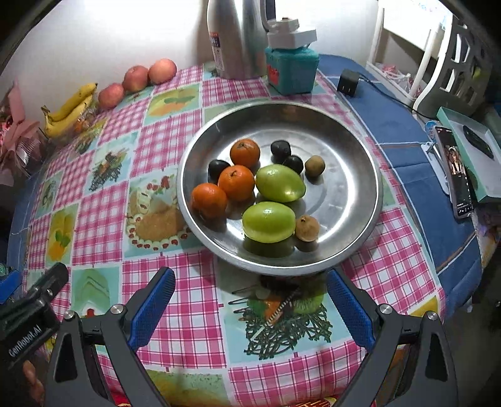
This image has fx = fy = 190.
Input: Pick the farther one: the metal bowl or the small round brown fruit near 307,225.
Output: metal bowl
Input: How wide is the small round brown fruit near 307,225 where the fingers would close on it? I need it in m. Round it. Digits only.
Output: 0.02
